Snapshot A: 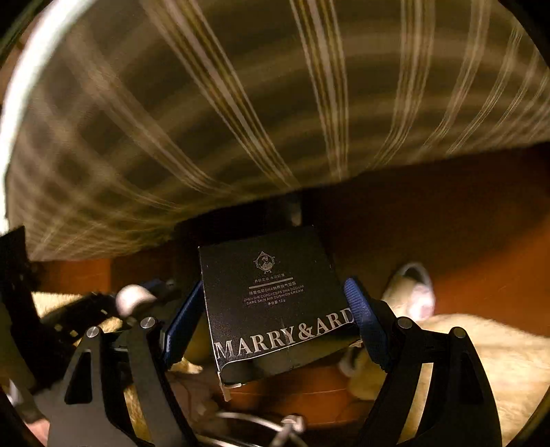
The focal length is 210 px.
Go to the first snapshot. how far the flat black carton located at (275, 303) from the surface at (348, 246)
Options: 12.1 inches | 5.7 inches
12.1 inches
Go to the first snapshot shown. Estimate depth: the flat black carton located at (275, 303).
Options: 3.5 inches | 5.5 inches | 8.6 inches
3.5 inches
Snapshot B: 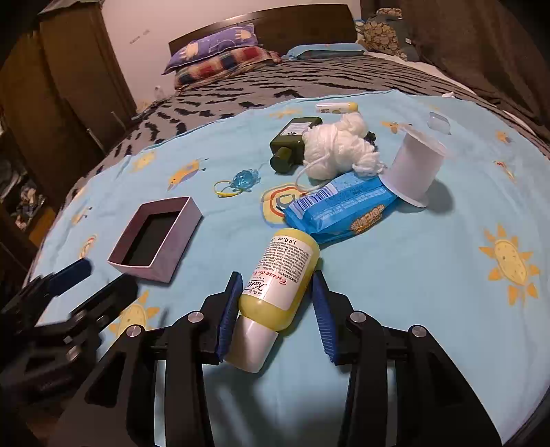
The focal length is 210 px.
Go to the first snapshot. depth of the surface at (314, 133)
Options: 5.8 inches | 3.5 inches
3.5 inches
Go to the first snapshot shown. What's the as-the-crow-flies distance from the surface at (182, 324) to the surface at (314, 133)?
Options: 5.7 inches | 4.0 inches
4.0 inches
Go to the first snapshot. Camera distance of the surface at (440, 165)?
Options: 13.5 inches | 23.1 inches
13.5 inches
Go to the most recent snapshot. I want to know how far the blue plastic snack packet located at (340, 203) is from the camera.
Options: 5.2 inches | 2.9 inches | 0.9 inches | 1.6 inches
5.2 inches
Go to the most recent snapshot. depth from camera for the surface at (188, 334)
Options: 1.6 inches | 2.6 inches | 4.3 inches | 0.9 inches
2.6 inches
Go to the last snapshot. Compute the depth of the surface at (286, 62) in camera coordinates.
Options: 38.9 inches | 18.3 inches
38.9 inches
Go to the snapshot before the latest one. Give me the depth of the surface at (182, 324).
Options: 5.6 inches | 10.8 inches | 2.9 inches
2.9 inches
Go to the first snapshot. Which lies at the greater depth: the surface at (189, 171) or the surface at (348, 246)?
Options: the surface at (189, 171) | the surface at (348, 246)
the surface at (348, 246)
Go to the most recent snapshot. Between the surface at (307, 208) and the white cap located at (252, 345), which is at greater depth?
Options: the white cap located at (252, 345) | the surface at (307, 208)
the surface at (307, 208)
